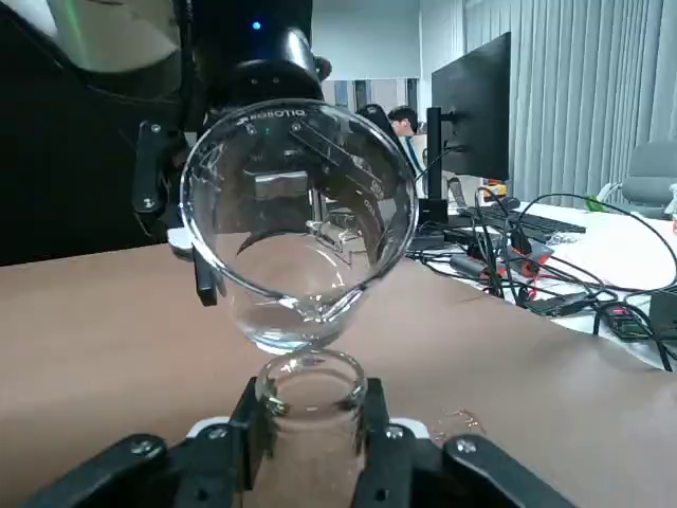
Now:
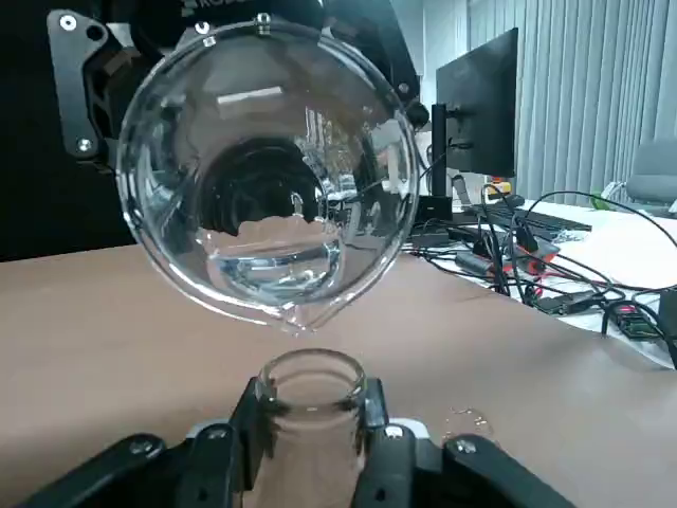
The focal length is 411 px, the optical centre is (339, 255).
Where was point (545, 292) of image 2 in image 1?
[538, 294]
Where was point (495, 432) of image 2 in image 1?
[487, 433]
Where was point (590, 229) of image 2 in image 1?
[584, 231]
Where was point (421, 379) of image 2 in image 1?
[414, 381]
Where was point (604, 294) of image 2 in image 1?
[596, 296]
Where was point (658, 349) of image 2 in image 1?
[649, 350]
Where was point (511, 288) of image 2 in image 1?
[505, 290]
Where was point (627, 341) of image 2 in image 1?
[619, 342]
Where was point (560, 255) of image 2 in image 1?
[553, 257]
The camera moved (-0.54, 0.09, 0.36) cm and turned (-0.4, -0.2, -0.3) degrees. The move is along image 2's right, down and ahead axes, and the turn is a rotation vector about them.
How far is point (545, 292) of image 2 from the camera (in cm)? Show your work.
Same point in image 1: (538, 294)
Lens distortion: small
Corrected for the turn = (538, 294) rotated by (0.4, 0.2, 0.3) degrees = (539, 292)
Shift in x = 539 - 545 = -6 px, too small to triangulate
Depth: about 60.2 cm
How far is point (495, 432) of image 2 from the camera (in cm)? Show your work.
Same point in image 1: (487, 433)
Lens distortion: small
Corrected for the turn = (487, 433) rotated by (0.4, 0.2, 0.3) degrees = (487, 431)
Shift in x = 487 - 495 = -8 px, too small to triangulate
Depth: about 32.8 cm
